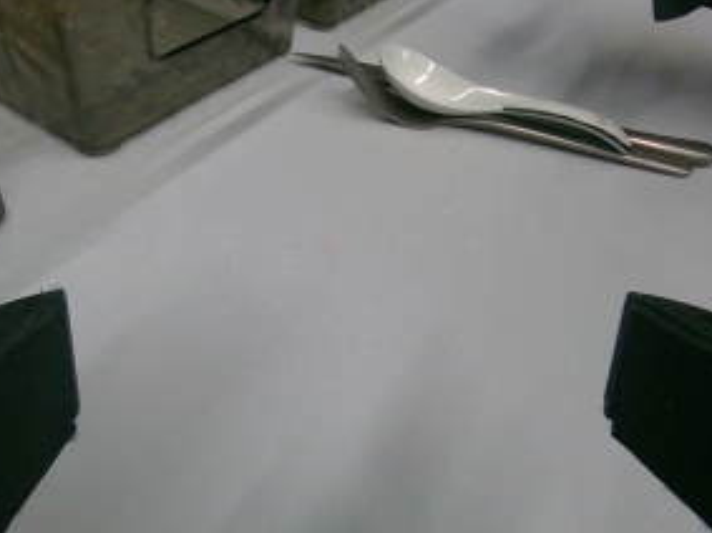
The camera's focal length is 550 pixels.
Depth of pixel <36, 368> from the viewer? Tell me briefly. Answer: Pixel <36, 368> is at a depth of 0.07 m.
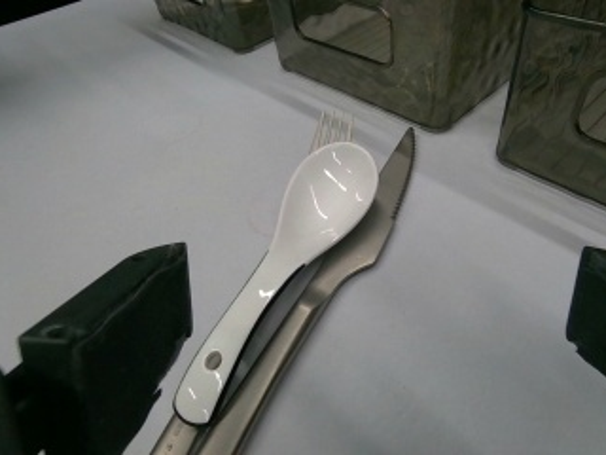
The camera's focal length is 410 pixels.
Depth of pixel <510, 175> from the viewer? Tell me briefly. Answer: Pixel <510, 175> is at a depth of 0.20 m.
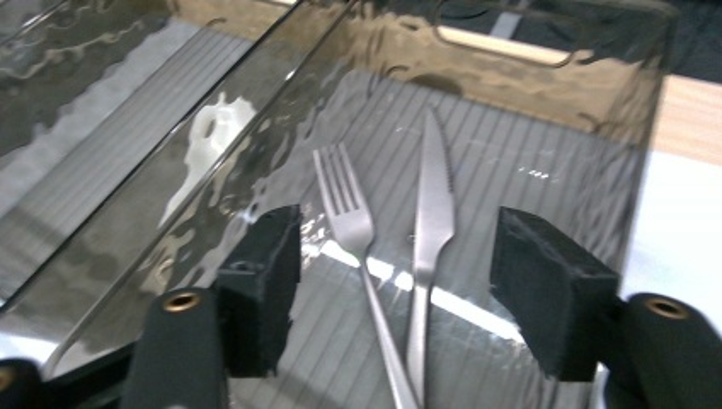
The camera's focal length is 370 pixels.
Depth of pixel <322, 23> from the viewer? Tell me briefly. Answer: Pixel <322, 23> is at a depth of 0.23 m.
